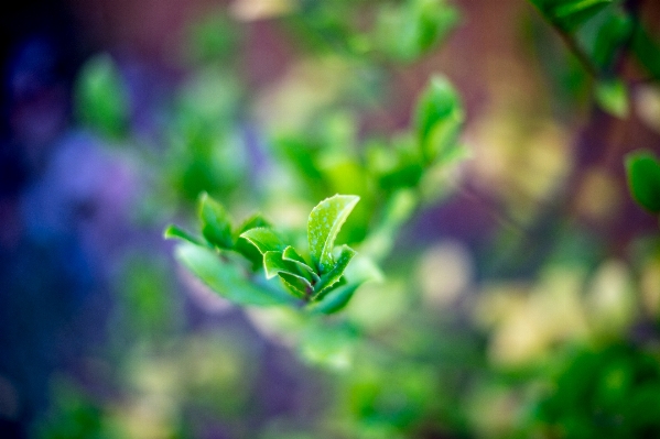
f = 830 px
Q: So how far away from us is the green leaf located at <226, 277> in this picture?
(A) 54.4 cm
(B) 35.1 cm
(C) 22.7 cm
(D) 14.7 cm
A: C
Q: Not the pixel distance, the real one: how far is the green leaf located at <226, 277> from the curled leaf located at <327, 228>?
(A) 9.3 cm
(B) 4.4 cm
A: B
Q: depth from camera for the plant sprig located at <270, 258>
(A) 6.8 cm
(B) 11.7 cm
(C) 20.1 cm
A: C
